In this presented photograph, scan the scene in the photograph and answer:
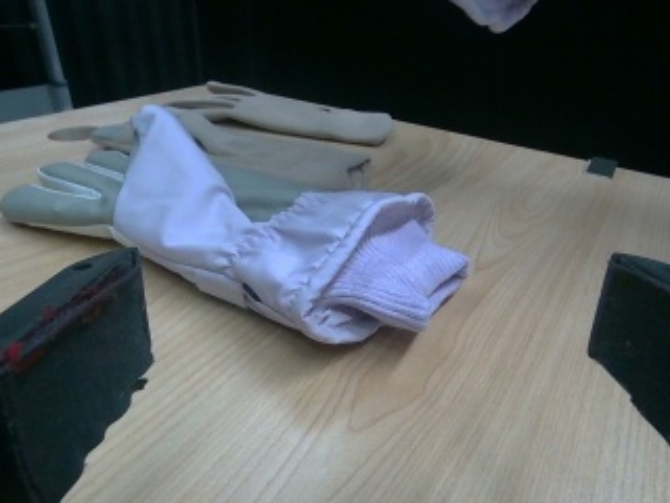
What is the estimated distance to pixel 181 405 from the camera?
162mm

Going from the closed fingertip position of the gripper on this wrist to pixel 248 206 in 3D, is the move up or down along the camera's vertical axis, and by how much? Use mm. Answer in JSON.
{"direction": "up", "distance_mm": 35}

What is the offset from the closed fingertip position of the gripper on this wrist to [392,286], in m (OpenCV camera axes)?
(0.015, 0.006, 0.062)

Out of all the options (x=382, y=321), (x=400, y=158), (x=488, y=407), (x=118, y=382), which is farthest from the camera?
(x=400, y=158)

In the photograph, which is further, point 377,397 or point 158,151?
point 158,151

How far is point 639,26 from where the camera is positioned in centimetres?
42.0

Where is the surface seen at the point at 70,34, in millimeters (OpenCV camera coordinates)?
(-496, -406, 836)

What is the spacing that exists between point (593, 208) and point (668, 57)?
20.4 centimetres

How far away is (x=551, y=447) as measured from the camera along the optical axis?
0.507ft

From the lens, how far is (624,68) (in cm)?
43.3

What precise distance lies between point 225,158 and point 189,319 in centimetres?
17.7

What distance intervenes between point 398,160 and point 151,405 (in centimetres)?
29.4

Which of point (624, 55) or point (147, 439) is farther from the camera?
point (624, 55)

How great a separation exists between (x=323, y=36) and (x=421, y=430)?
0.61 metres

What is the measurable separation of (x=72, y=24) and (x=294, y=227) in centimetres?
89.3

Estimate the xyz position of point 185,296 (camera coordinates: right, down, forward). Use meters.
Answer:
(-0.072, 0.022, 0.218)

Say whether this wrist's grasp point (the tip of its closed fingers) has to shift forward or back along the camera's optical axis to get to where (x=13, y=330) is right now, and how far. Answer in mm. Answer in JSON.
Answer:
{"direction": "back", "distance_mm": 56}

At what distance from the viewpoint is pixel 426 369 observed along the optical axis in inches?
7.22

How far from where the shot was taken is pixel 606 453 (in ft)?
0.50

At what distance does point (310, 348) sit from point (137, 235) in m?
0.10

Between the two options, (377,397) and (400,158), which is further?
(400,158)

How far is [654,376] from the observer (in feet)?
0.26

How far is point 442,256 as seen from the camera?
0.20m

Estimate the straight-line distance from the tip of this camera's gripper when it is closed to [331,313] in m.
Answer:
0.06

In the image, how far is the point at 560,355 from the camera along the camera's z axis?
193mm

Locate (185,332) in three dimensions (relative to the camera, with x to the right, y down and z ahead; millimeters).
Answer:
(-65, 35, 195)

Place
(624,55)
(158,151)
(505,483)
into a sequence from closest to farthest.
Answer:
1. (505,483)
2. (158,151)
3. (624,55)
